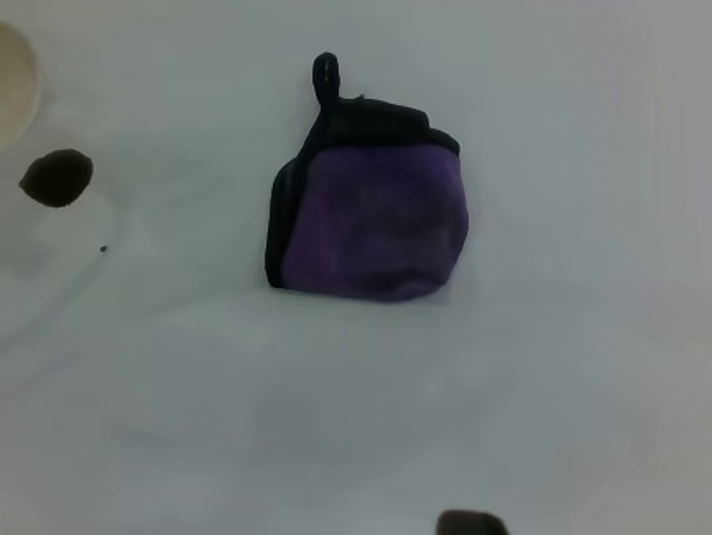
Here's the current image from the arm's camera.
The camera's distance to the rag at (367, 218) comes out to 22.1 inches.
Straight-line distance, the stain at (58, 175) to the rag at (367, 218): 7.8 inches.
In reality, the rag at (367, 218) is 4.5 inches wide.
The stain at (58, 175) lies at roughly 24.4 inches from the camera.
